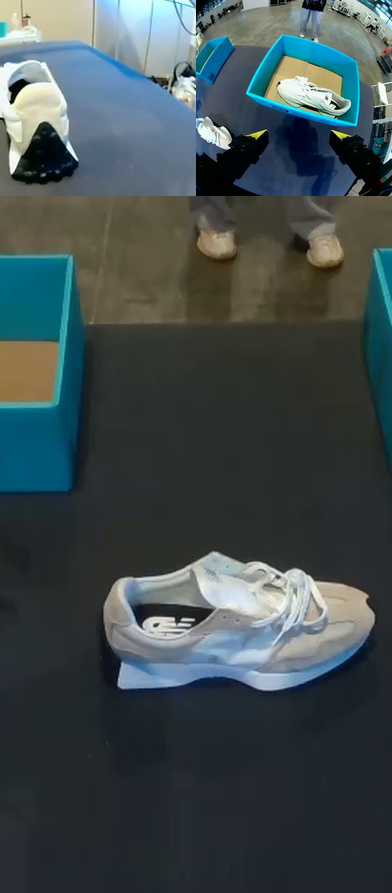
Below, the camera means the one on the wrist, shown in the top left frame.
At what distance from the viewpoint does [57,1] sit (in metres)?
2.13

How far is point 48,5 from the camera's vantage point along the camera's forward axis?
2.13 meters

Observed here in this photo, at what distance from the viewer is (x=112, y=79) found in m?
0.62

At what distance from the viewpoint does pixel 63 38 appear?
2332 mm

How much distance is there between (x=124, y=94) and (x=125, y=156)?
0.780ft

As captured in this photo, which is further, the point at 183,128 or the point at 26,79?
the point at 183,128

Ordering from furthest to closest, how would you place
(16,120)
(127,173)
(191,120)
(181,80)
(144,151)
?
(181,80), (191,120), (144,151), (127,173), (16,120)

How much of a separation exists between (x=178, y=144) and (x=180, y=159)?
0.04 metres

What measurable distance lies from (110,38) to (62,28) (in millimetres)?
585

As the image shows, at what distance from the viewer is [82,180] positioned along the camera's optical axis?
24.9 centimetres

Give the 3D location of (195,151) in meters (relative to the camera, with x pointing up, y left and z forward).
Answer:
(-0.087, -0.185, 0.339)

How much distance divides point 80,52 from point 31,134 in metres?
0.75

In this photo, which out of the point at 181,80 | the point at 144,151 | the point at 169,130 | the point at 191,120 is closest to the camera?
the point at 144,151

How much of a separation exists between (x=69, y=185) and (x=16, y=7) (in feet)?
7.68

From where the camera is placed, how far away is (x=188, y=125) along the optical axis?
0.42 m

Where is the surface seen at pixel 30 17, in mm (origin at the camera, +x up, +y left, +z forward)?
(883, 661, 1967)

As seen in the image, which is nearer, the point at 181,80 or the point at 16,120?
the point at 16,120

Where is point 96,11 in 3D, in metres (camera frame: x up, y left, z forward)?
(1.033, -0.027, 2.260)

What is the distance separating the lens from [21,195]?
21.1cm

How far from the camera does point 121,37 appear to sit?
252.5 centimetres

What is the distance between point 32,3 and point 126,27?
1160mm

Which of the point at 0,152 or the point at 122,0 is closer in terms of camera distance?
the point at 0,152

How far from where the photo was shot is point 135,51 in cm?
268.3
